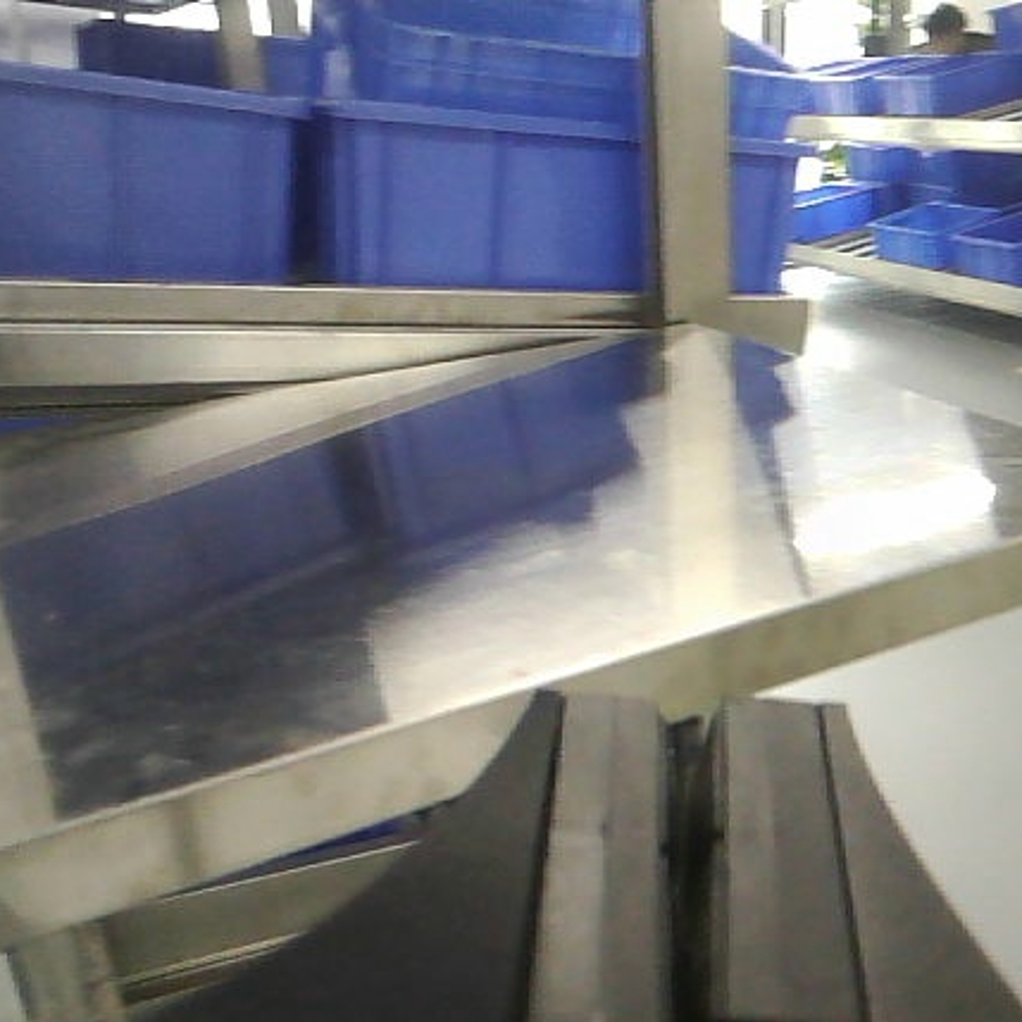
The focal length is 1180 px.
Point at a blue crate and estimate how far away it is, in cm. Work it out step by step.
Position in the image: (55, 172)
Endpoints: (98, 278), (112, 76)
Size in the image = √((112 - 98)² + (278 - 76)²) = 202 px
Actual size ≈ 14.6 cm
Depth = focal length × actual size / size in the image = 1180 × 14.6 / 202 = 85.3 cm
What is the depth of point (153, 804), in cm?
35.4
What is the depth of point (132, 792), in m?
0.358
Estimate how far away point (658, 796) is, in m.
0.097
